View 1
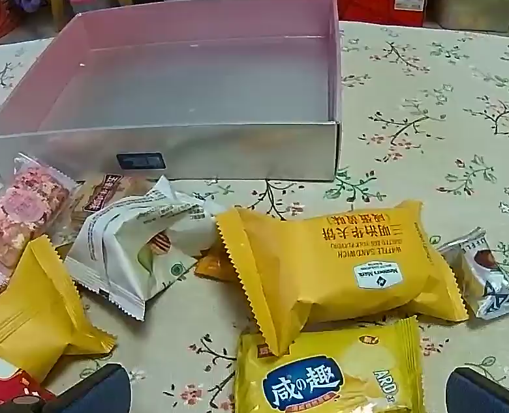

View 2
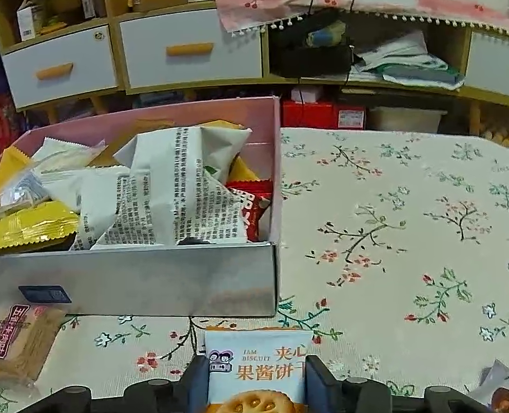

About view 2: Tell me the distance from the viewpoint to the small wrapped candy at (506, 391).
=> approx. 118 millimeters
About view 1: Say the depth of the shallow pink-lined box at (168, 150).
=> approx. 302 millimeters
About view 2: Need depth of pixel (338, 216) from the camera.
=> approx. 255 millimeters
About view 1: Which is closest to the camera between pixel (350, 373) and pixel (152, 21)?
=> pixel (350, 373)
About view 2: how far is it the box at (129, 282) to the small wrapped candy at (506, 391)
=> approx. 178 millimeters
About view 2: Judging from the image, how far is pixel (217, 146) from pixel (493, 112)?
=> approx. 1222 millimeters
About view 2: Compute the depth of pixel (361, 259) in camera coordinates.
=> approx. 219 millimeters
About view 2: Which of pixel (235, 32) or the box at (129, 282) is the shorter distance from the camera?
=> the box at (129, 282)
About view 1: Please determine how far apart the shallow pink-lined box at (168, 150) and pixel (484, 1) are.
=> approx. 1068 millimeters
